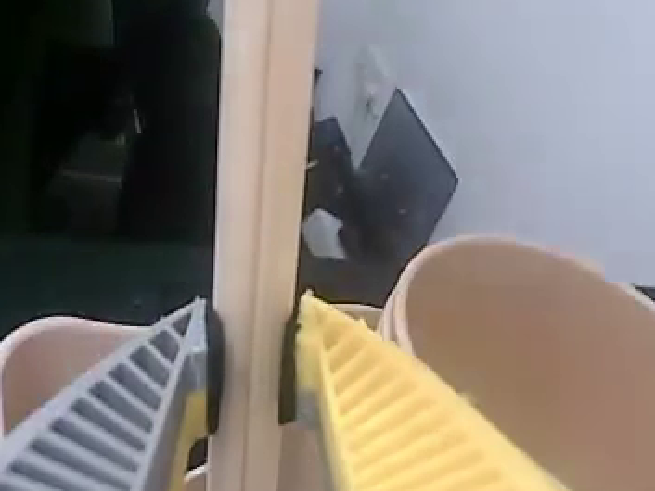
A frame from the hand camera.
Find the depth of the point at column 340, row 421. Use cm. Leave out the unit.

10.2

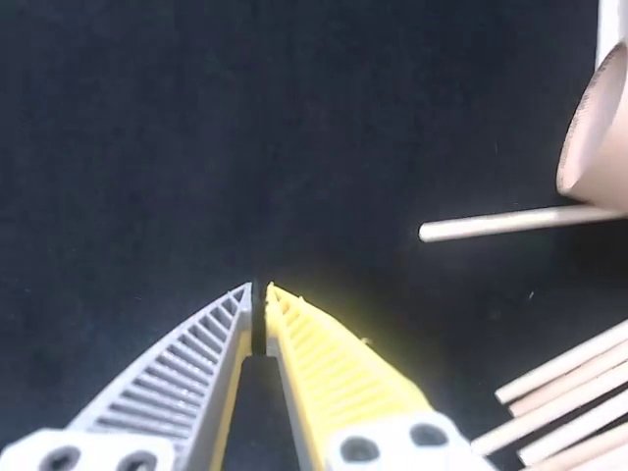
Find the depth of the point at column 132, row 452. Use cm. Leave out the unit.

6.9

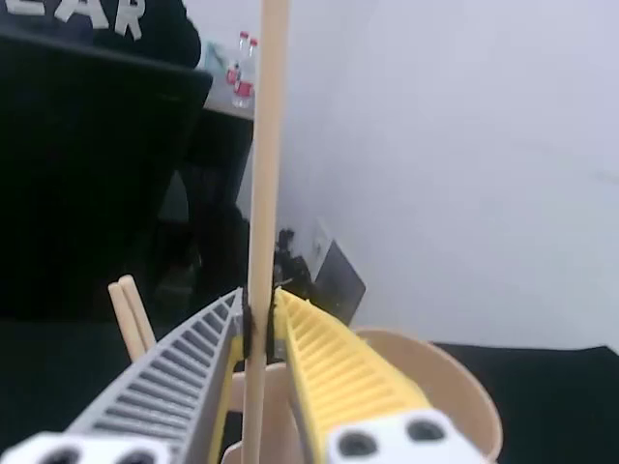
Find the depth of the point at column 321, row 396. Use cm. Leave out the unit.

8.8

